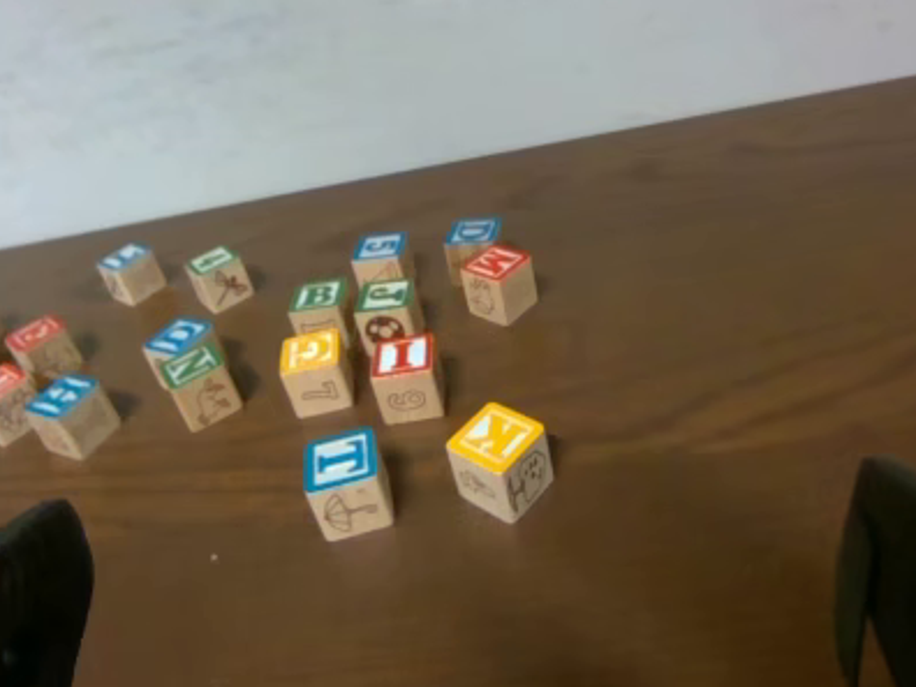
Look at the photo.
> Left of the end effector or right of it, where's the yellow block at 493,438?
right
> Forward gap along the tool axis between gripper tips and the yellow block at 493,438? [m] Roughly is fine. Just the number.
0.18
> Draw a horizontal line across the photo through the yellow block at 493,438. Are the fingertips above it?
no
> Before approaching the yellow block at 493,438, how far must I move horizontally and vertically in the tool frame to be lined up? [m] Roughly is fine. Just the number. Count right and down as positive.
[0.02, 0.11]
